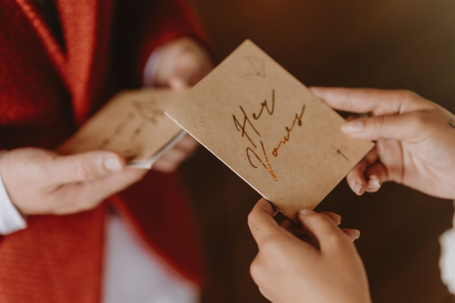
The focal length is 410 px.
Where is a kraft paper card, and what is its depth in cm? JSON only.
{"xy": [269, 131], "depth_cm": 31.7}
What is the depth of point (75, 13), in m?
0.379
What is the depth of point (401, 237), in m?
0.368
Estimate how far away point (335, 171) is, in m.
0.321
